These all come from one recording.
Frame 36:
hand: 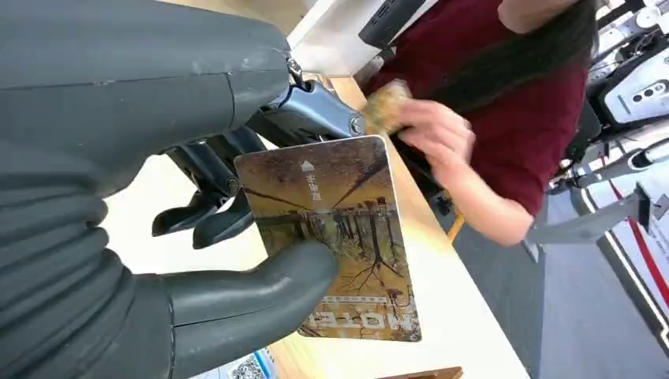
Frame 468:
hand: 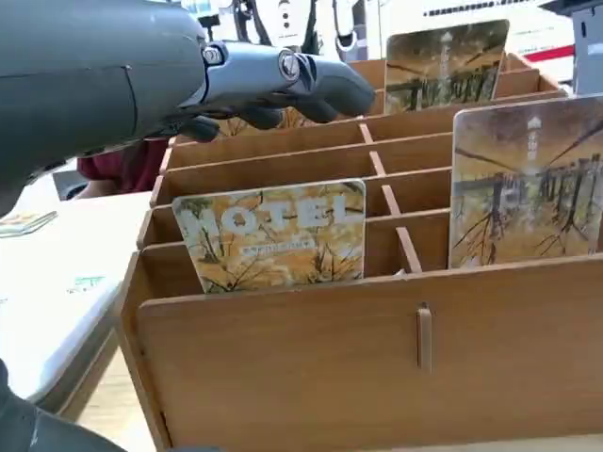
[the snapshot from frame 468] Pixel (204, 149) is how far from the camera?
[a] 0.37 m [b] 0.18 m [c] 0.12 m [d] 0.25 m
[b]
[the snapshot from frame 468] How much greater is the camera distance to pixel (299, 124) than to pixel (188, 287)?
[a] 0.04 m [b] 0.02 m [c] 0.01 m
[a]
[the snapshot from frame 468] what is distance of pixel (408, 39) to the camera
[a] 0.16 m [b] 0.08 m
[a]
